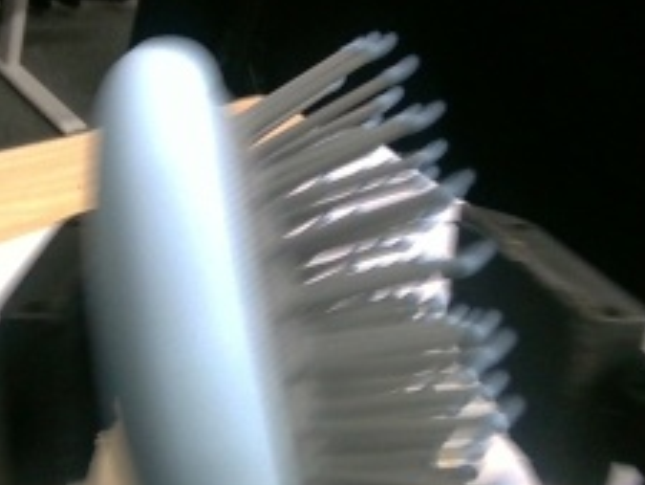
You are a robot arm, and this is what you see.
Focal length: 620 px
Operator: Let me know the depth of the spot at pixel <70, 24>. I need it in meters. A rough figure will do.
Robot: 2.00 meters
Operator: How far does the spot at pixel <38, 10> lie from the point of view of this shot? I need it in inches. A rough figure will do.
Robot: 78 inches
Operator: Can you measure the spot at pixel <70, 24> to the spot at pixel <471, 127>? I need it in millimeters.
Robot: 1452 millimeters
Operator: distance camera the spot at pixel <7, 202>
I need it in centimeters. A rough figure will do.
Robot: 36 centimeters
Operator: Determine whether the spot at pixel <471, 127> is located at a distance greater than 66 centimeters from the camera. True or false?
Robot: True
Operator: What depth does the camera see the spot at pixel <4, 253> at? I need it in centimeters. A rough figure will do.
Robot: 30 centimeters
